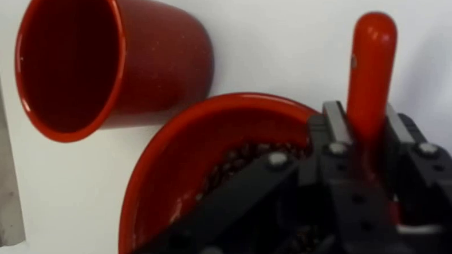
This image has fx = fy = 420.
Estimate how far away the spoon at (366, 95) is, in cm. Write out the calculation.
True size: about 1.3 cm
Endpoints: (348, 94), (387, 98)
Apparent size = sqrt((387 - 348)^2 + (98 - 94)^2) = 39 px
Depth = focal length * true size / apparent size = 420 * 1.3 / 39 = 14.0 cm
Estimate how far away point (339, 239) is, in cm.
8.9
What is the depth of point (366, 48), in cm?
13.7
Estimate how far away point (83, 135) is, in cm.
21.7
